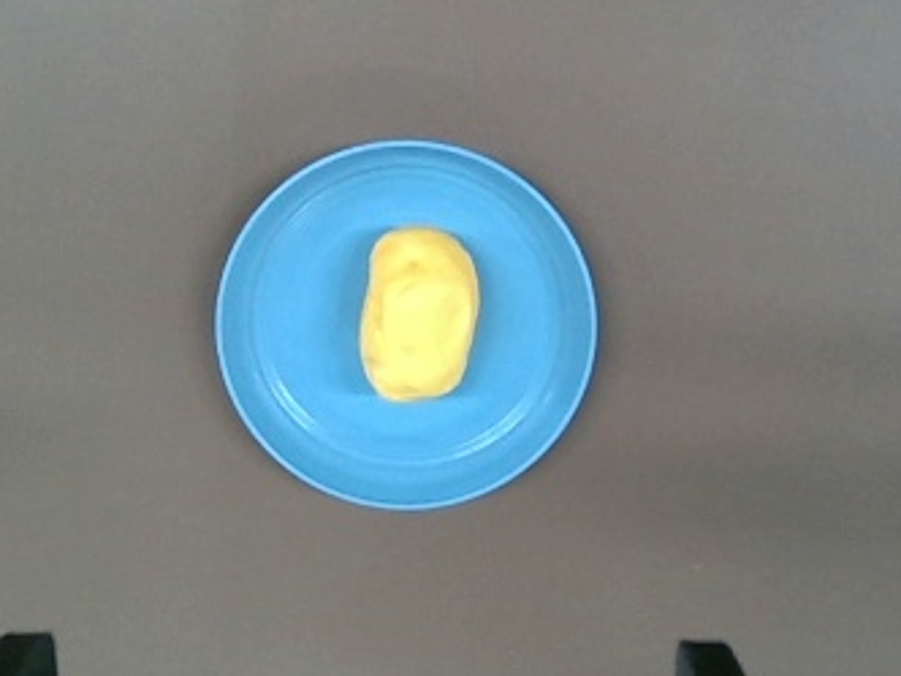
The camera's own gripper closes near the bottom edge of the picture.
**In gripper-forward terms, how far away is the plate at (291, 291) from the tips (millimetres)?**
About 400mm

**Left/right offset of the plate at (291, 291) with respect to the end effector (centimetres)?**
6.8cm to the left

